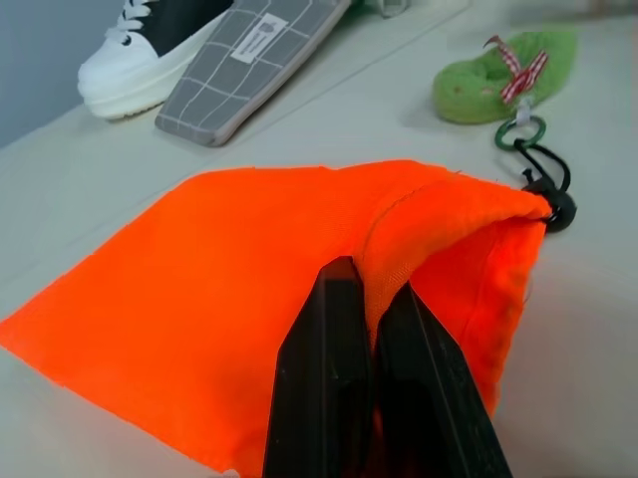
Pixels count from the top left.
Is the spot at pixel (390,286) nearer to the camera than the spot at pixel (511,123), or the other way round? Closer: the spot at pixel (390,286)
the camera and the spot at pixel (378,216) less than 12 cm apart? Yes.
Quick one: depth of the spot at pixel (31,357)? 16.3 cm or so.
